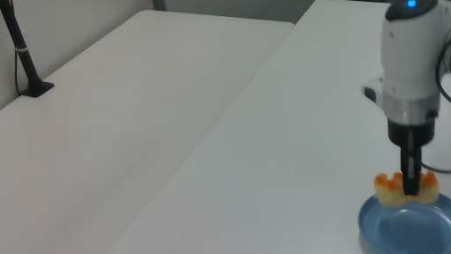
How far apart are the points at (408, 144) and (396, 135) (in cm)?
2.5
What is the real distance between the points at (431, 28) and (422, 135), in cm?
18.3
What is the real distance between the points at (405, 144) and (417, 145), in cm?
1.9
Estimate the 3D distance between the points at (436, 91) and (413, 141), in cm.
9.2
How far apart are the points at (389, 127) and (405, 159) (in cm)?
5.8
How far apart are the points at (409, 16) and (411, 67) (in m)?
0.072
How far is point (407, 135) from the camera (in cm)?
84.4
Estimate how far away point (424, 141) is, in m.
0.853
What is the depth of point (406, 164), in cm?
88.1
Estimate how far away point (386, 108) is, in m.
0.834
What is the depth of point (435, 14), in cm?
72.0
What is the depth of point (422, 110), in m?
0.803
